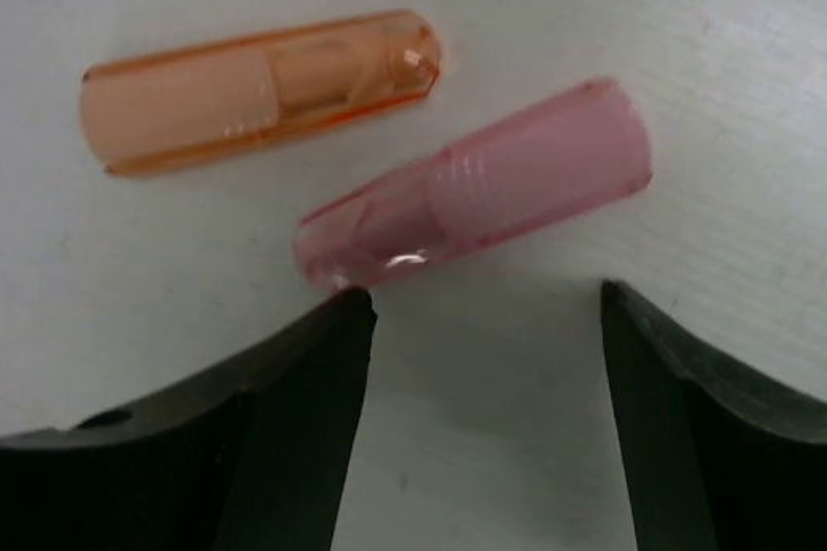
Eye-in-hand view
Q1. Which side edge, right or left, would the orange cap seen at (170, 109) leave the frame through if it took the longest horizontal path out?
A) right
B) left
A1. A)

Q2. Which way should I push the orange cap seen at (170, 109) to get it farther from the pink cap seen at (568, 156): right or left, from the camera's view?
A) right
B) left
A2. B)

